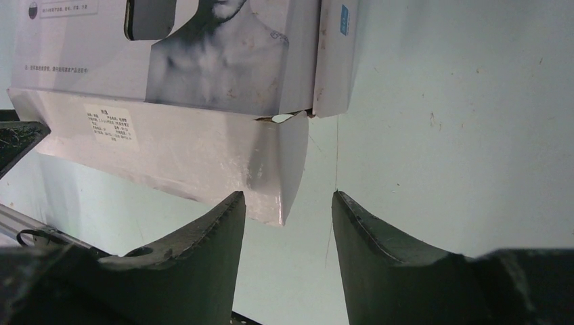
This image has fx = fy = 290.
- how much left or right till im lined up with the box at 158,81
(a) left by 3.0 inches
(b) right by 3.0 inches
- (a)
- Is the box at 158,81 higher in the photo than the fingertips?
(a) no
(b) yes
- (b)
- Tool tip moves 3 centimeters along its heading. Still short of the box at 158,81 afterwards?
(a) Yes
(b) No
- (a)
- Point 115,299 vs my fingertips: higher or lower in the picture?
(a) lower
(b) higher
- (a)
